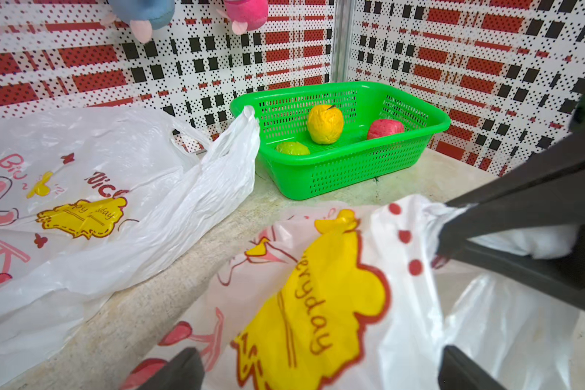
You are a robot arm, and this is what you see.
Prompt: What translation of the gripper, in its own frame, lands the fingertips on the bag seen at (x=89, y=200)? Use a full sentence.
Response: Shift 28.1 cm to the left, 3.1 cm down and 22.0 cm forward.

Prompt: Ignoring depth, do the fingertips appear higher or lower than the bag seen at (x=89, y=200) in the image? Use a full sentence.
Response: In the image, the fingertips appear lower than the bag seen at (x=89, y=200).

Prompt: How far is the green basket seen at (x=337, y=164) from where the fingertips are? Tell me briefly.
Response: The green basket lies roughly 32.2 cm from the fingertips.

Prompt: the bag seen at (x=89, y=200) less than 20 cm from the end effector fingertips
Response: nope

